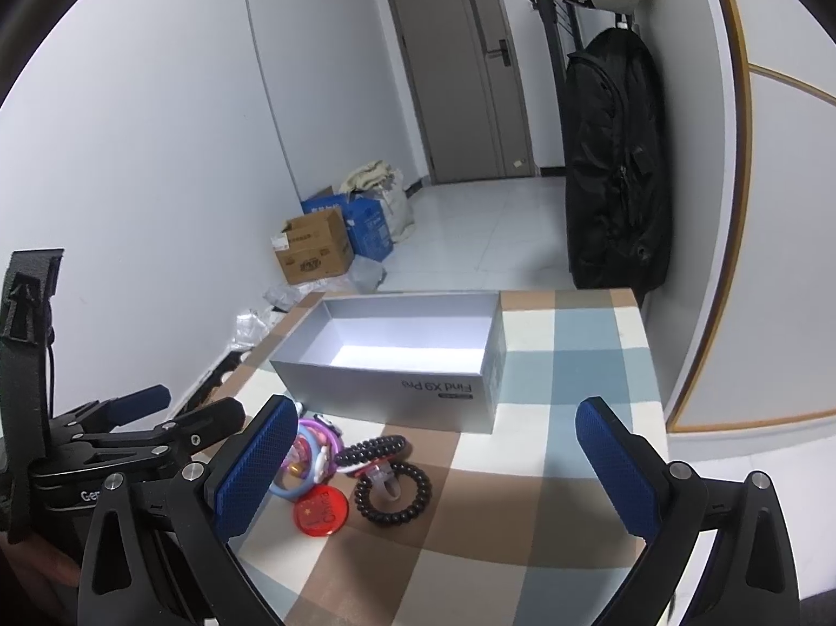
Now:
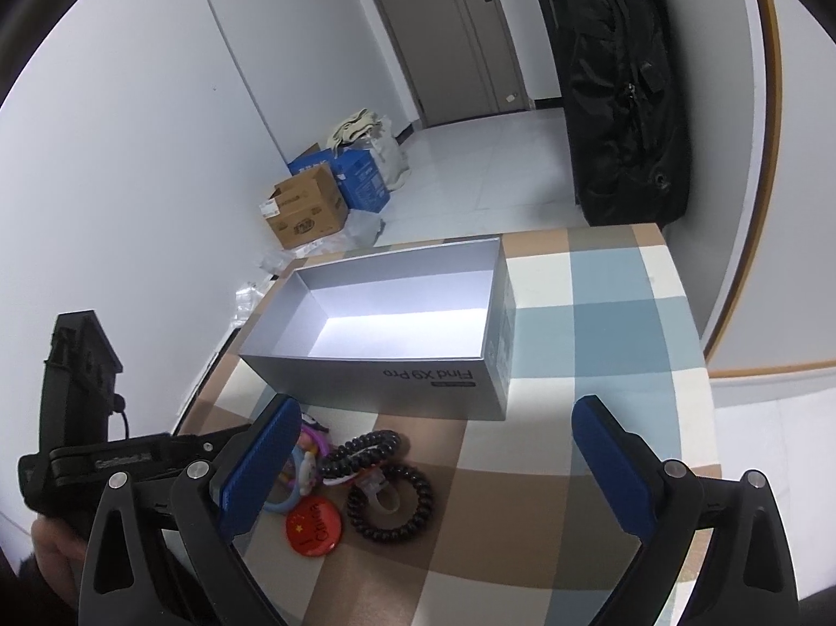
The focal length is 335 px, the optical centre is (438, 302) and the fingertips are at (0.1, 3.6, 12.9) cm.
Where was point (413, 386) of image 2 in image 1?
[420, 400]
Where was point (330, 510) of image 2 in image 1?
[338, 497]
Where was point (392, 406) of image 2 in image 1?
[398, 418]
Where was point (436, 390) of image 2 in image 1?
[440, 402]
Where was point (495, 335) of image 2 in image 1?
[490, 363]
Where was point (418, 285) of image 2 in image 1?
[425, 324]
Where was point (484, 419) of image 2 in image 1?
[475, 432]
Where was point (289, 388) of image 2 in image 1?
[307, 395]
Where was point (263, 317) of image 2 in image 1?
[292, 334]
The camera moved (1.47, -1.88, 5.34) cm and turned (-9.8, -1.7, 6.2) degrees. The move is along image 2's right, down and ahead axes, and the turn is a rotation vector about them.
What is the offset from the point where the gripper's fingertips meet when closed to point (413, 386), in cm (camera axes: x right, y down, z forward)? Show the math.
Match in image 1: (420, 400)
Lens distortion: small
Without the rotation = (420, 400) rotated by (9.8, 1.7, -6.2) degrees = (438, 341)
Disparity in y = 341 - 386 = -45 px
Pixels from centre = 341 - 302 = 39 px
Depth = (focal length * move down - pixels from centre * move ahead) / disparity = (335 * (-1.88) - 39 * 5.34) / (-45) = (-629.8 - 208.26) / (-45) = -838.06 / (-45) = 18.6 cm
Right of the camera = (x - centre x) * depth / focal length = (413 - 438) * 18.6 / 335 = -1.4 cm
Down from the camera = (y - centre y) * depth / focal length = (386 - 302) * 18.6 / 335 = 4.7 cm
Offset = (right, down, depth) - fingertips = (-1.4, 4.7, 18.6) - (0.1, 3.6, 12.9) = (-1.5, 1.1, 5.7) cm
If I closed now, would that point be between the fingertips? no
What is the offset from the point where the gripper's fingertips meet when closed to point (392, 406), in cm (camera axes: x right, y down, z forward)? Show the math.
Match in image 1: (398, 418)
Lens distortion: small
Without the rotation = (398, 418) rotated by (9.8, 1.7, -6.2) degrees = (419, 360)
Disparity in y = 360 - 406 = -46 px
Pixels from centre = 360 - 302 = 58 px
Depth = (focal length * move down - pixels from centre * move ahead) / disparity = (335 * (-1.88) - 58 * 5.34) / (-46) = (-629.8 - 309.72) / (-46) = -939.52 / (-46) = 20.4 cm
Right of the camera ≈ -2.9 cm
Down from the camera ≈ 6.6 cm
Offset = (right, down, depth) - fingertips = (-2.9, 6.6, 20.4) - (0.1, 3.6, 12.9) = (-3.0, 3.0, 7.5) cm
If I closed now, would that point be between the fingertips? no
